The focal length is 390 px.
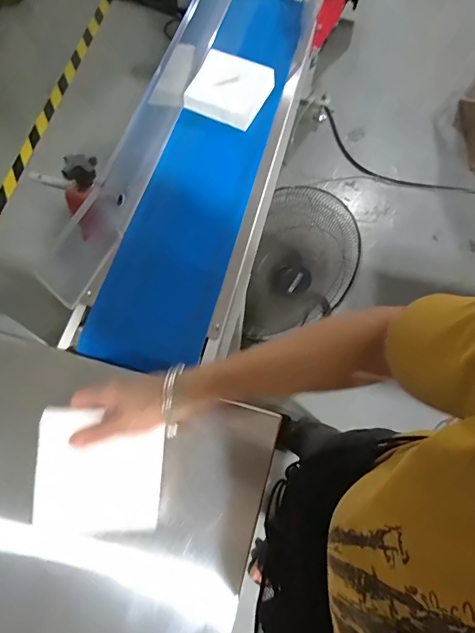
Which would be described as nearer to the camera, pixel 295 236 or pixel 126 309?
pixel 126 309

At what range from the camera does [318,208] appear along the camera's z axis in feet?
3.691

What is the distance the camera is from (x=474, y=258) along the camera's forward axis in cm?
153.9

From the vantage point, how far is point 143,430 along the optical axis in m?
0.394

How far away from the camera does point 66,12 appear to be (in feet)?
6.174

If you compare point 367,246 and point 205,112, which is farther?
point 367,246

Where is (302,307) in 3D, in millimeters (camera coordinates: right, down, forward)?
(245, -32, 1462)

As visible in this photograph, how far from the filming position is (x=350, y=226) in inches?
45.60

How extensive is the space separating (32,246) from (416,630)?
1.834 m

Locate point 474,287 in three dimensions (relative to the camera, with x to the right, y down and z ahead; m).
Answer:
(0.899, -0.111, 1.482)

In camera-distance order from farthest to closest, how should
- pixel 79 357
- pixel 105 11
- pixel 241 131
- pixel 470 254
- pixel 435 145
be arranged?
pixel 105 11 → pixel 435 145 → pixel 470 254 → pixel 241 131 → pixel 79 357

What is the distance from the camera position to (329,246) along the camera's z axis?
1219 millimetres

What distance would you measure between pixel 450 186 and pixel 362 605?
1899 mm

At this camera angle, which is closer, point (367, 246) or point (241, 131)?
point (241, 131)

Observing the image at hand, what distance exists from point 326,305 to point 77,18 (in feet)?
6.168

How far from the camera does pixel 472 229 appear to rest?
1597mm

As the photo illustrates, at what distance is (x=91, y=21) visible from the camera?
1980mm

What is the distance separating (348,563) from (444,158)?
1.920 metres

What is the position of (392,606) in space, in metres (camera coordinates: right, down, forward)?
(0.083, 0.154, 0.208)

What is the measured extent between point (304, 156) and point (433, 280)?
843mm

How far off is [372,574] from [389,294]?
1327mm

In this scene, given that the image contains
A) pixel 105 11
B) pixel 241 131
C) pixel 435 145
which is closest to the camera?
pixel 241 131

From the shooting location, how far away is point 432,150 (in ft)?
5.699
